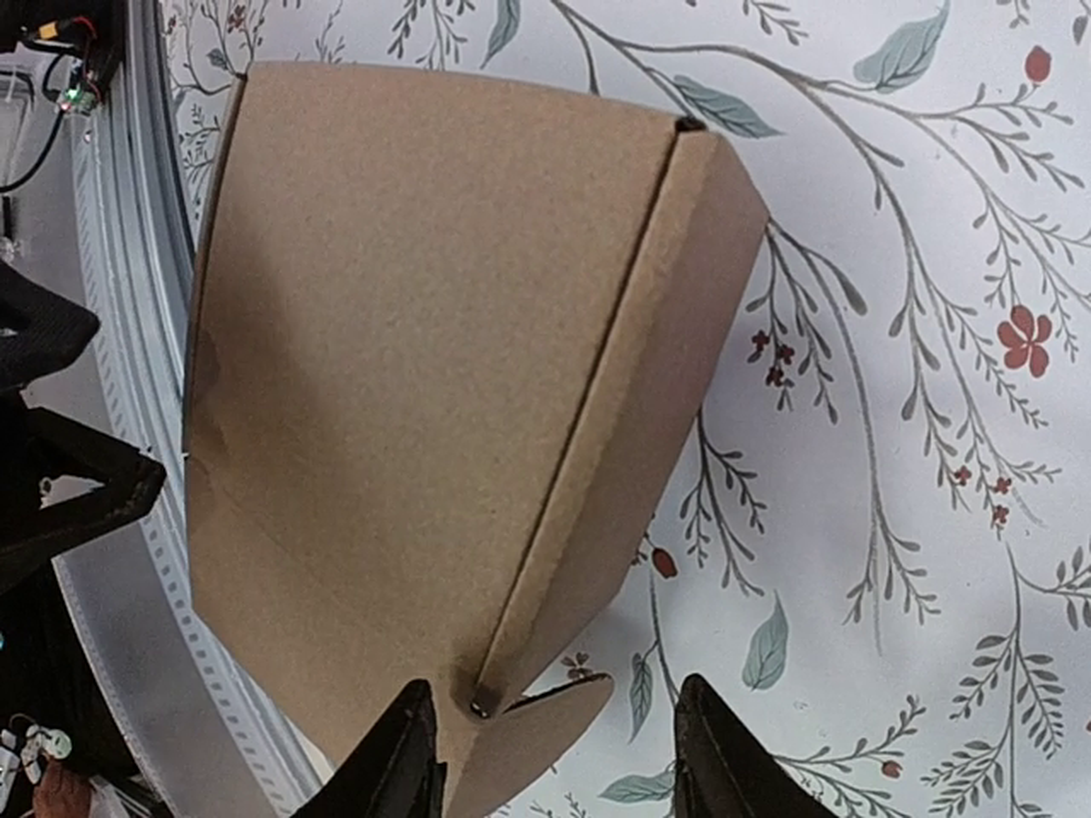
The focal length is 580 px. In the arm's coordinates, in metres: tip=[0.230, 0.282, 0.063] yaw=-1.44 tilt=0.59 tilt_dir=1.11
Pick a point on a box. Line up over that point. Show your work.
Box: at (428, 341)
Going straight down, the gripper lands at: (659, 590)
Error right in the image: about -0.017 m
Error up in the image: about 0.063 m
Image right, in the arm's axes = (cos(yaw), sin(yaw)) = (cos(-1.44), sin(-1.44)) = (0.130, -0.991)
Image up, in the arm's axes = (-sin(yaw), cos(yaw)) = (0.991, 0.130)
Move = error right * image right + error up * image up = -0.017 * (0.130, -0.991) + 0.063 * (0.991, 0.130) = (0.060, 0.025) m
New position = tip + move = (0.230, 0.282) + (0.060, 0.025) = (0.290, 0.307) m
Distance to move = sqrt(0.060^2 + 0.025^2) = 0.065 m
Already lined up (within 0.02 m)? 0.065 >= 0.02, so no
